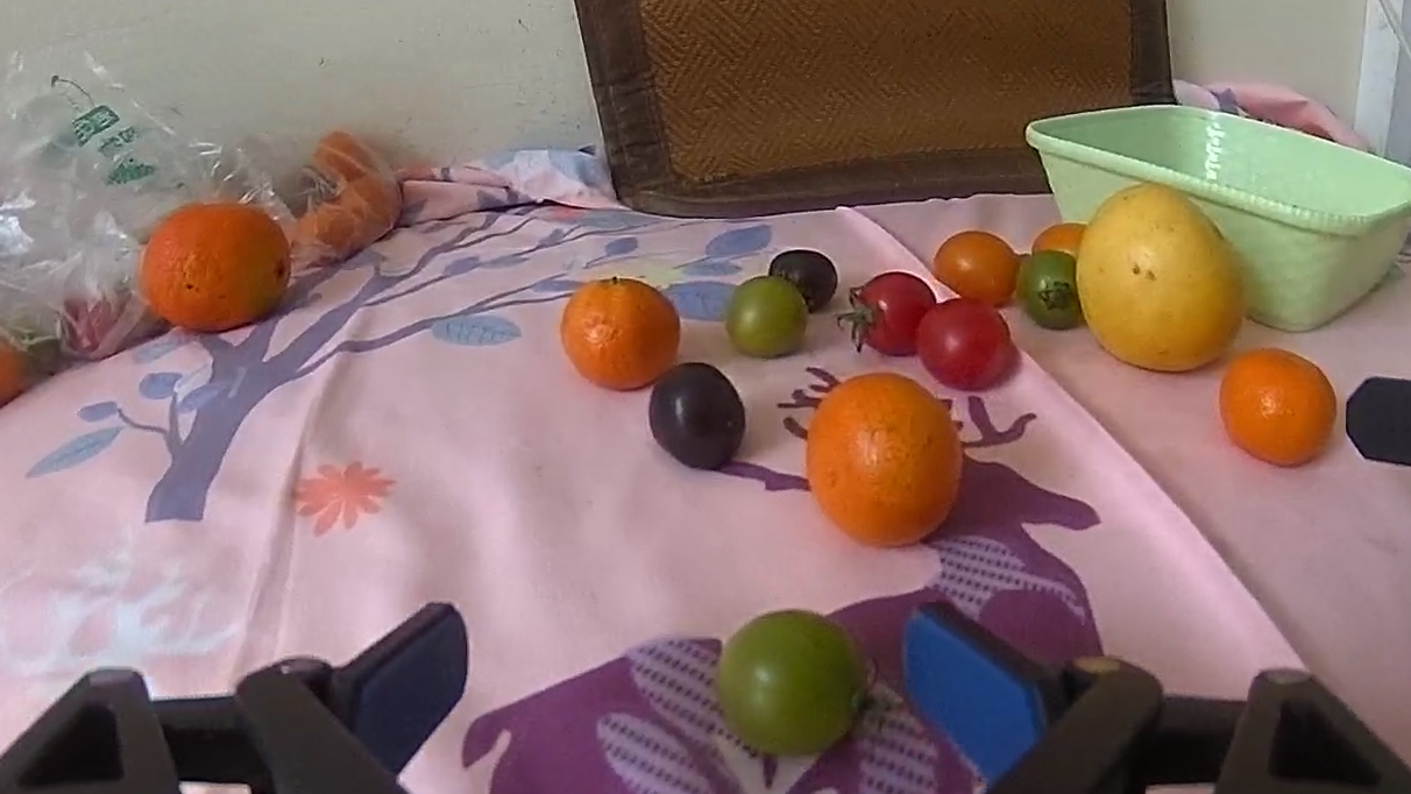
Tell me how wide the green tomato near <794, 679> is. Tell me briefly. 2.8 cm wide.
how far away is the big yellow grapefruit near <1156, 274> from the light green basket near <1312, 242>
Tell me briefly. Close to 8.2 cm.
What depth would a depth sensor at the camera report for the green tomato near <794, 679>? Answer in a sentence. I'd say 15.2 cm.
